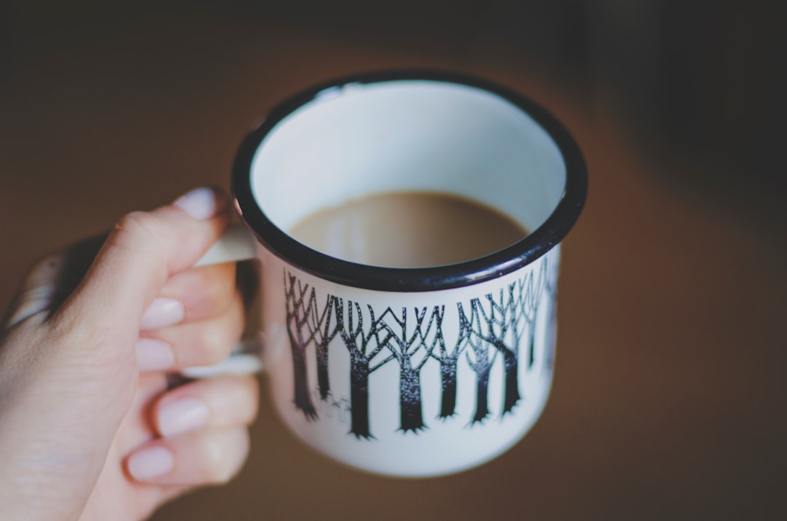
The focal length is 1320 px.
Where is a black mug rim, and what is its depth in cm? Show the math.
Location: (414, 274)
Edge pixels: (237, 205), (584, 198)
Apparent size = sqrt((584 - 237)^2 + (205 - 198)^2) = 347 px
Physical size ≈ 8.2 cm
Depth = focal length * physical size / apparent size = 1320 * 8.2 / 347 = 31.2 cm
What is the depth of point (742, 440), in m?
0.403
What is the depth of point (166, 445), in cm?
40.5
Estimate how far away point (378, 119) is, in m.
0.369
